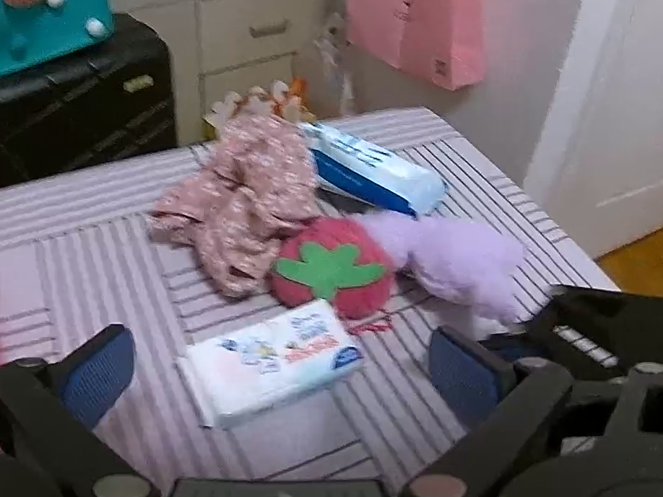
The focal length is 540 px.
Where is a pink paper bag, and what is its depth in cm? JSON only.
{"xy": [414, 0], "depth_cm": 89.2}
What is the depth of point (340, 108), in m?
1.242
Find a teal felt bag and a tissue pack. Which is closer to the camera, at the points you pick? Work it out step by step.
Teal felt bag: at (10, 0), depth ≈ 66.7 cm
Tissue pack: at (274, 361), depth ≈ 25.3 cm
Compare the depths: 25.3 < 66.7
Closer to the camera: tissue pack
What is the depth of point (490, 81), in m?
0.880
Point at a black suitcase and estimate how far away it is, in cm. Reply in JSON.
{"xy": [75, 101], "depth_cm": 81.6}
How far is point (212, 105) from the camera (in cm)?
127.3
